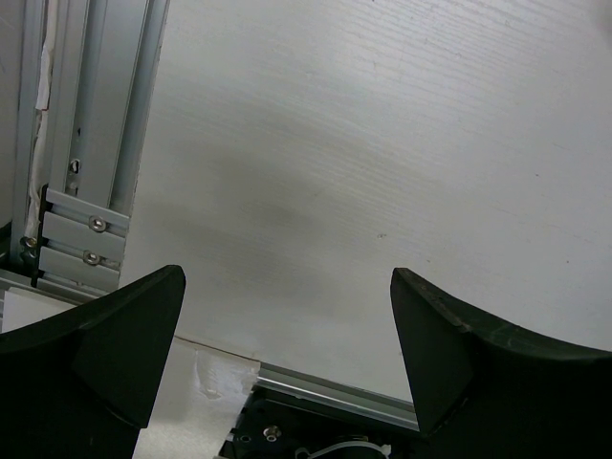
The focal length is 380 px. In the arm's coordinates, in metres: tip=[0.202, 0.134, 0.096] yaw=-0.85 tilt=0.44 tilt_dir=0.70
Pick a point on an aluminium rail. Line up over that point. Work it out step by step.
Aluminium rail: at (86, 143)
Where the gripper would land: (289, 197)
Gap right in the image: about -0.129 m
Gap up in the image: about 0.029 m
Image right, in the arm's axes = (cos(yaw), sin(yaw)) = (cos(-0.85), sin(-0.85)) = (0.660, -0.751)
Image up, in the arm's axes = (-sin(yaw), cos(yaw)) = (0.751, 0.660)
Move = gap right * image right + gap up * image up = -0.129 * (0.660, -0.751) + 0.029 * (0.751, 0.660) = (-0.063, 0.116) m
Goal = tip + move = (0.202, 0.134) + (-0.063, 0.116) = (0.139, 0.250) m
Distance to move = sqrt((-0.063)^2 + 0.116^2) = 0.132 m
Lined up already (within 0.02 m)? 0.132 >= 0.02, so no
